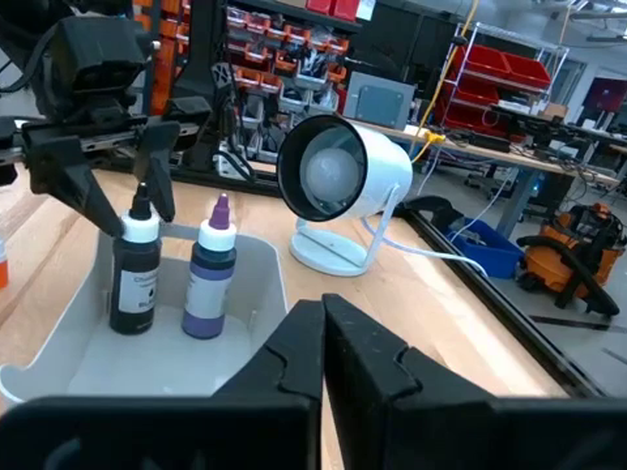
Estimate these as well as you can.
**Question:** If the camera focused exactly on the lamp seen at 344,171, would the bottle seen at 213,252 be blurred because it lies behind the focus or in front of the focus?
**Answer:** In front of the focus.

**Question:** Tap the lamp seen at 344,171 on its right side, camera view. Does the lamp seen at 344,171 end up closer or farther, relative to the bottle seen at 213,252?
**Answer:** Closer.

**Question:** Starting at the middle of the photo, does the path to the bottle seen at 213,252 head away from or towards the right border?
**Answer:** Away from.

**Question:** Which statement about distance from the camera is true: the bottle seen at 213,252 is nearer or the lamp seen at 344,171 is nearer?
**Answer:** The bottle is nearer.

**Question:** For a loop over y counting down from height-1 in top-left-origin pixel coordinates, which is reached first, the bottle seen at 213,252 or the lamp seen at 344,171?
**Answer:** The bottle.

